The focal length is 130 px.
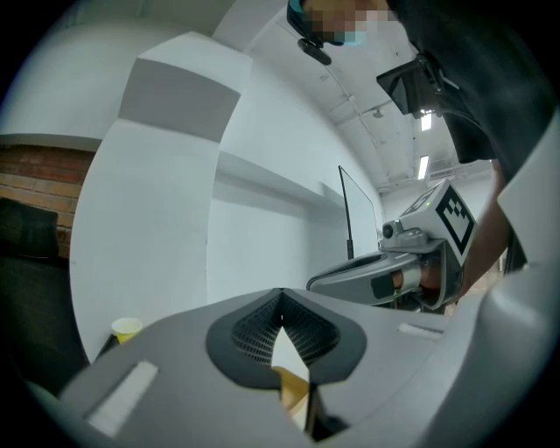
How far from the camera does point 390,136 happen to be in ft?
6.188

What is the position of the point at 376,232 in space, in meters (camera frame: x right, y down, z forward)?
(1.302, 0.125, 1.538)

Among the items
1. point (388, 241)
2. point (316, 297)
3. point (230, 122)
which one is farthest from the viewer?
point (230, 122)

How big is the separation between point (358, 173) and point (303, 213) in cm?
183.7

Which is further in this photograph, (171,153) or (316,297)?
(171,153)

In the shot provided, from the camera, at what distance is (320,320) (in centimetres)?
6.3

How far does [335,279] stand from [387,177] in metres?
4.492

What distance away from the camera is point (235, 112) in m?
0.540

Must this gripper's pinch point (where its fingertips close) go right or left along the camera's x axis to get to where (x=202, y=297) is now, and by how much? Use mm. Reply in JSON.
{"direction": "left", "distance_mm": 227}

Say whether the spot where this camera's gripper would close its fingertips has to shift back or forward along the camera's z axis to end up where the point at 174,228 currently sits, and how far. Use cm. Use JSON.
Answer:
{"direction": "forward", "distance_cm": 19.6}

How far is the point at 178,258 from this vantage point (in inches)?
11.81

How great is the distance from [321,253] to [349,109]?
2165 mm

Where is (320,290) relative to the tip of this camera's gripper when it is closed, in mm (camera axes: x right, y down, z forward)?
(31, 11, 5)

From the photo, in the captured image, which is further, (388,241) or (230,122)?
(230,122)

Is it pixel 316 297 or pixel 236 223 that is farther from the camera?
pixel 236 223

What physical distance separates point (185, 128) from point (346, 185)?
1.027 metres

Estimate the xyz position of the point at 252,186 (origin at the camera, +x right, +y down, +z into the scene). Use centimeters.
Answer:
(-15.8, -21.1, 74.2)

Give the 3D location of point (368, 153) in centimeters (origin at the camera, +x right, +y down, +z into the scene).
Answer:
(195.5, -152.7, 237.6)

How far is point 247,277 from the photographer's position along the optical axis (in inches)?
24.49

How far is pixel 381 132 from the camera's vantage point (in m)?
1.840

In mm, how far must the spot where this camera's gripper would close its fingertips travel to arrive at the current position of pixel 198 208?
367

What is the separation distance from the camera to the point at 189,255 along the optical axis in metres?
0.320

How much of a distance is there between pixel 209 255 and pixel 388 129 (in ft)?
10.701

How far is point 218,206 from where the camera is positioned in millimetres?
593

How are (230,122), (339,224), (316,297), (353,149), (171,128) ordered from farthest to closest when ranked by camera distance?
(353,149) > (339,224) > (230,122) > (171,128) > (316,297)

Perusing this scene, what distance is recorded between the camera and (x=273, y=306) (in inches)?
3.54

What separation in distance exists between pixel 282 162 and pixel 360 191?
966mm
